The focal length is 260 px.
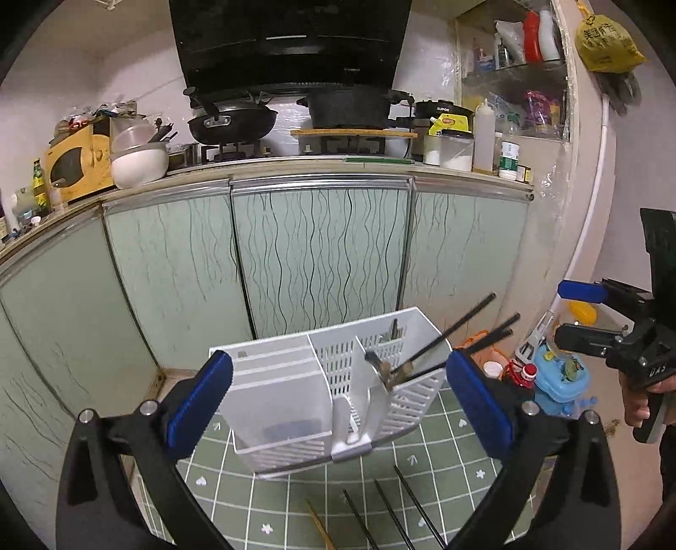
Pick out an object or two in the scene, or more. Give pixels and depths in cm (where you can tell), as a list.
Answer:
- white slotted caddy (296, 398): 21.4 cm
- metal utensil handle (378, 366)
- black wok (230, 123): 62.3 cm
- dark pot (349, 111): 68.3 cm
- white bowl (140, 163): 48.3 cm
- blue container (560, 375)

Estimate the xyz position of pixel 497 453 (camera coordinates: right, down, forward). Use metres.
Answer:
(0.050, 0.054, 0.057)

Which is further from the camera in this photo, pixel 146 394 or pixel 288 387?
pixel 146 394

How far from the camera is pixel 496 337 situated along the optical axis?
20.4 cm

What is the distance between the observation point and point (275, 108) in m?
0.928

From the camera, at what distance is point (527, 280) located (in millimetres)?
694

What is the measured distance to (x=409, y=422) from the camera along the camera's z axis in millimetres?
295

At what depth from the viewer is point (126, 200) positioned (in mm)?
514

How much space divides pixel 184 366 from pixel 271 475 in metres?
0.753

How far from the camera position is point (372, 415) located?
244 mm

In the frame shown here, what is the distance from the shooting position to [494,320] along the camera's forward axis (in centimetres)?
85.1

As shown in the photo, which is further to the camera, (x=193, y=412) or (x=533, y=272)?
(x=533, y=272)

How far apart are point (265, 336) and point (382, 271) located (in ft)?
1.344

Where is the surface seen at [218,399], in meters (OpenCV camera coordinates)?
(-0.048, 0.047, 0.089)

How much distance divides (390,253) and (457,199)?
235 millimetres

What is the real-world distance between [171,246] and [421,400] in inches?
27.00

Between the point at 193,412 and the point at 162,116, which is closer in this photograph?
the point at 193,412

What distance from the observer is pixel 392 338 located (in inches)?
12.11
